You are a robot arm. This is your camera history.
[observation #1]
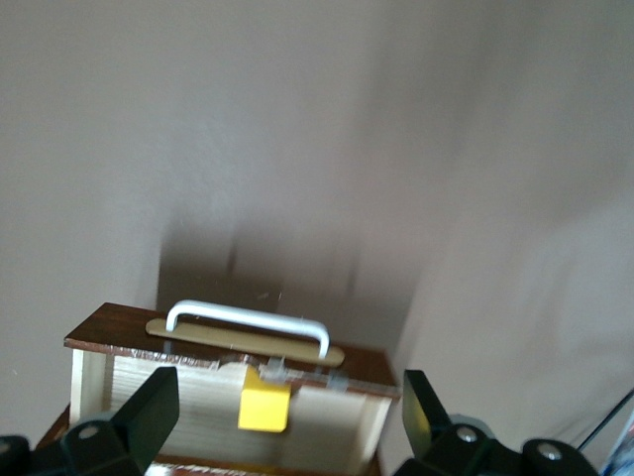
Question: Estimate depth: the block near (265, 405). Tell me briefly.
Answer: About 40.1 cm.

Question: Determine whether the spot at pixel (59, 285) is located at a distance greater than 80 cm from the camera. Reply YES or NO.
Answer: NO.

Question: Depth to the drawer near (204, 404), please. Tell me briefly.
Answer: Estimated at 44.8 cm.

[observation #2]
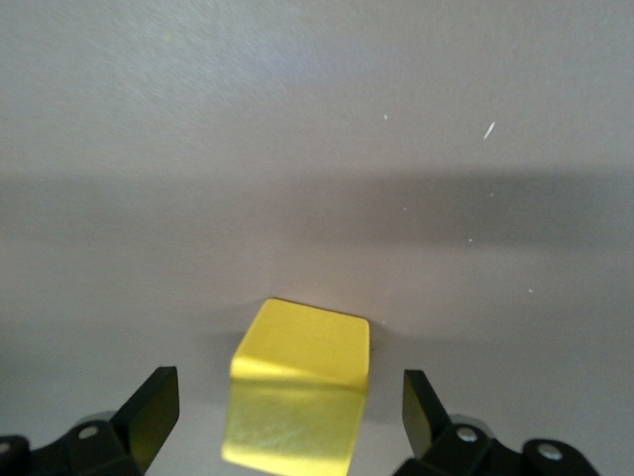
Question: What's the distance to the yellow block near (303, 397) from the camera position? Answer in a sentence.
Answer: It's 13.4 cm away.

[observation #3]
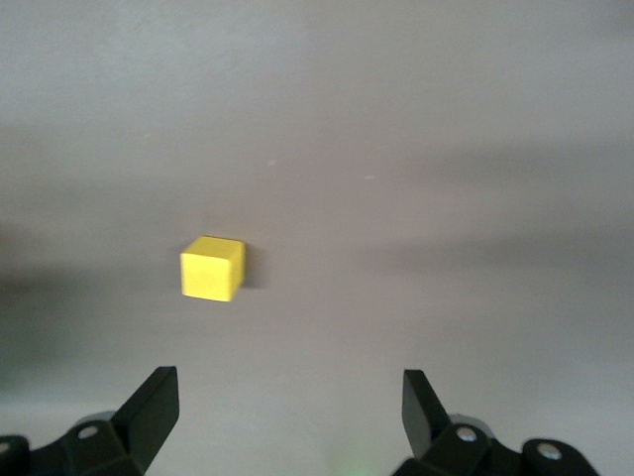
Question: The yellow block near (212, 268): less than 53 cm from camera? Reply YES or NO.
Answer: YES.

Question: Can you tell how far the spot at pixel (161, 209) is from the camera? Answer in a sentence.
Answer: The spot at pixel (161, 209) sits about 41.4 cm away.

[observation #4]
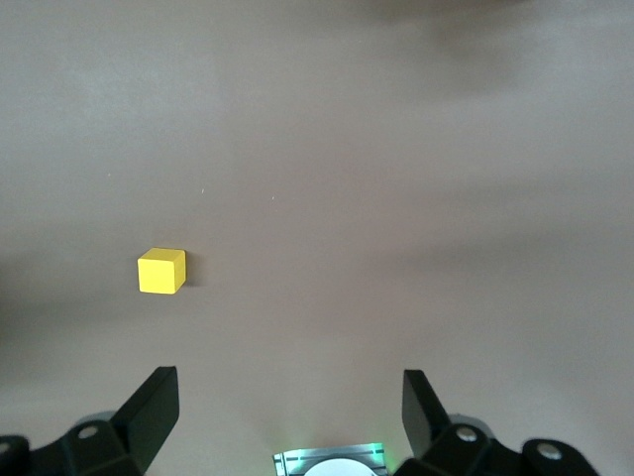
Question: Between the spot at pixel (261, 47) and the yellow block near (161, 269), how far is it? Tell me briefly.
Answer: Best guess: 31.9 cm.

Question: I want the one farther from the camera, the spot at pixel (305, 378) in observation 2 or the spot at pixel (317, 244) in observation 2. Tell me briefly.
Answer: The spot at pixel (317, 244) in observation 2, I'd say.

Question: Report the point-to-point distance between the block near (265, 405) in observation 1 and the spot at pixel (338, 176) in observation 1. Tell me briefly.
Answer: Around 28.4 cm.

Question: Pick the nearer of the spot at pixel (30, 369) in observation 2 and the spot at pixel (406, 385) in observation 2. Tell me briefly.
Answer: Going with the spot at pixel (406, 385) in observation 2.

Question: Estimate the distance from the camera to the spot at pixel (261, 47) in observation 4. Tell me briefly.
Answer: 48.2 cm.

